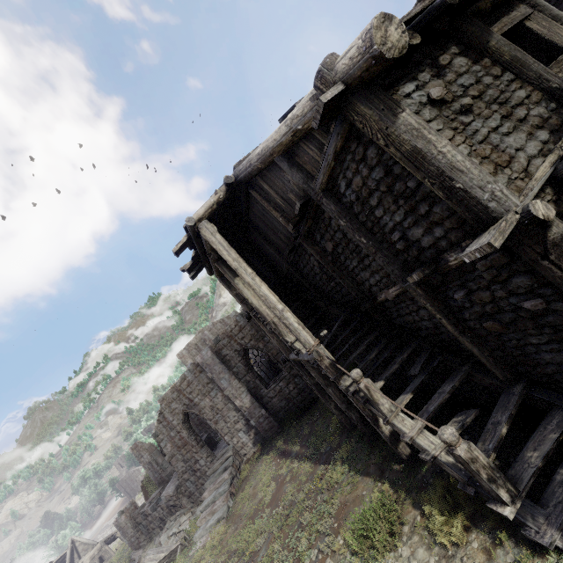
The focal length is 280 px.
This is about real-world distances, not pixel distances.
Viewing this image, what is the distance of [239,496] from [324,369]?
1329cm

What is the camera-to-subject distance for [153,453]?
2647 cm

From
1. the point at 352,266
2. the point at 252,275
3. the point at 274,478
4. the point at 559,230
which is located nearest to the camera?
the point at 559,230

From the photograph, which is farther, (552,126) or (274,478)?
(274,478)

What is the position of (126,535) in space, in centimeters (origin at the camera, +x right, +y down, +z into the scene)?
(-1172, 1916, 2125)

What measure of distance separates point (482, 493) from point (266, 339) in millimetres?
14984

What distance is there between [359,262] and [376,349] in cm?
245

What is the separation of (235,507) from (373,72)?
19670 mm

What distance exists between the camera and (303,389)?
18.5 meters

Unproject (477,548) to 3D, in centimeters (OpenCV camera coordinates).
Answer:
(327, 446, 470)

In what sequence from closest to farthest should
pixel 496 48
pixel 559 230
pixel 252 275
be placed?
pixel 559 230
pixel 496 48
pixel 252 275

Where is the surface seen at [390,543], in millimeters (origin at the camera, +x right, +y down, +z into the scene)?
(2252, 5426, 5836)

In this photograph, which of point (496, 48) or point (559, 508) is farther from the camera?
point (496, 48)

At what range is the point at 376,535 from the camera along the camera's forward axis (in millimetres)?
6098

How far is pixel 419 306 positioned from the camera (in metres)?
6.39

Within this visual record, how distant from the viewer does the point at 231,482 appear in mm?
17219

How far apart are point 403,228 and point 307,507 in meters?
9.81

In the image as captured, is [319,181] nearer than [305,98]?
No

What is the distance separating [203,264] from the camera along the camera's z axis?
40.4 feet

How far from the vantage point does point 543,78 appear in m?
4.44

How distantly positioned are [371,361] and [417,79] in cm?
966

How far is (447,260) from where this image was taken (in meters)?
4.78

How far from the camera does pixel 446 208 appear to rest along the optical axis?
4.27 meters
